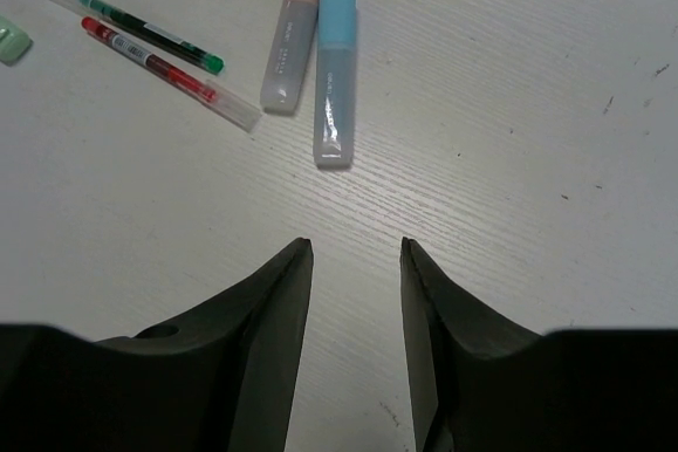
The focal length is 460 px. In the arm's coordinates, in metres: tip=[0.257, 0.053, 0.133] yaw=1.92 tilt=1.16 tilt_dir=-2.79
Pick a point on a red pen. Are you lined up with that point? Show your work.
Red pen: at (164, 75)
Spot straight below the gripper: (369, 285)
Gap right in the picture ≈ -0.136 m
Gap up in the picture ≈ 0.133 m
Picture right, in the arm's axes = (cos(yaw), sin(yaw)) = (cos(1.92), sin(1.92)) = (-0.342, 0.940)
Picture up, in the arm's axes = (-sin(yaw), cos(yaw)) = (-0.940, -0.342)
Move = gap right × picture right + gap up × picture up = -0.136 × (-0.342, 0.940) + 0.133 × (-0.940, -0.342) = (-0.079, -0.173) m
Goal = tip + move = (0.257, 0.053) + (-0.079, -0.173) = (0.178, -0.120) m
Length of the move = √((-0.079)² + (-0.173)²) = 0.190 m
Lined up (within 0.02 m)? 0.190 ≥ 0.02, so no
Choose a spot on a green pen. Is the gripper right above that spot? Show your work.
Green pen: at (148, 28)
Spot straight below the gripper: (369, 285)
Gap right in the picture ≈ -0.149 m
Gap up in the picture ≈ 0.167 m
Picture right, in the arm's axes = (cos(yaw), sin(yaw)) = (cos(1.92), sin(1.92)) = (-0.342, 0.940)
Picture up, in the arm's axes = (-sin(yaw), cos(yaw)) = (-0.940, -0.342)
Move = gap right × picture right + gap up × picture up = -0.149 × (-0.342, 0.940) + 0.167 × (-0.940, -0.342) = (-0.106, -0.197) m
Goal = tip + move = (0.257, 0.053) + (-0.106, -0.197) = (0.151, -0.144) m
Length of the move = √((-0.106)² + (-0.197)²) = 0.224 m
Lined up (within 0.02 m)? 0.224 ≥ 0.02, so no
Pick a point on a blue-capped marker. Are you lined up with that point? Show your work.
Blue-capped marker: at (335, 75)
Spot straight below the gripper: (369, 285)
Gap right in the picture ≈ -0.022 m
Gap up in the picture ≈ 0.126 m
Picture right, in the arm's axes = (cos(yaw), sin(yaw)) = (cos(1.92), sin(1.92)) = (-0.342, 0.940)
Picture up, in the arm's axes = (-sin(yaw), cos(yaw)) = (-0.940, -0.342)
Move = gap right × picture right + gap up × picture up = -0.022 × (-0.342, 0.940) + 0.126 × (-0.940, -0.342) = (-0.111, -0.064) m
Goal = tip + move = (0.257, 0.053) + (-0.111, -0.064) = (0.146, -0.011) m
Length of the move = √((-0.111)² + (-0.064)²) = 0.128 m
Lined up (within 0.02 m)? 0.128 ≥ 0.02, so no
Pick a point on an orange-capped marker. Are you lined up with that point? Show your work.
Orange-capped marker: at (295, 28)
Spot straight below the gripper: (369, 285)
Gap right in the picture ≈ -0.048 m
Gap up in the picture ≈ 0.160 m
Picture right, in the arm's axes = (cos(yaw), sin(yaw)) = (cos(1.92), sin(1.92)) = (-0.342, 0.940)
Picture up, in the arm's axes = (-sin(yaw), cos(yaw)) = (-0.940, -0.342)
Move = gap right × picture right + gap up × picture up = -0.048 × (-0.342, 0.940) + 0.160 × (-0.940, -0.342) = (-0.134, -0.100) m
Goal = tip + move = (0.257, 0.053) + (-0.134, -0.100) = (0.123, -0.047) m
Length of the move = √((-0.134)² + (-0.100)²) = 0.167 m
Lined up (within 0.02 m)? 0.167 ≥ 0.02, so no
